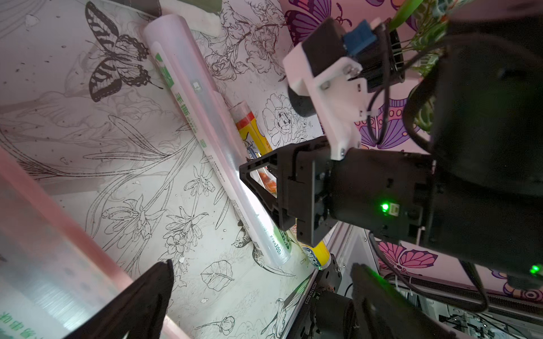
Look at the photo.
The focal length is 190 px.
Tell me how far into the scene the spot at column 466, row 238 sits, measured from the camera. (Unit: cm) Tell me briefly. Answer: 9.5 cm or so.
Given the spot at column 80, row 162 and the spot at column 362, row 310, return the one closer to the camera. Tell me briefly. Answer: Should be the spot at column 362, row 310.
How much extra distance from the camera does the spot at column 236, row 43 have compared with the spot at column 126, row 195? (Unit: cm) Answer in a sentence. Answer: That's about 12.5 cm.
Which has more distance from the camera: the spot at column 178, row 111 or the spot at column 401, row 249? Tell me briefly. Answer: Farther: the spot at column 401, row 249
how far the spot at column 126, row 195 from the spot at column 80, row 162
(Unit: cm) Tell me briefly. Answer: About 4.3 cm.
Distance, the spot at column 236, row 43 to the spot at column 362, row 310? (Unit: cm) Tell me briefly. Answer: approx 34.2 cm
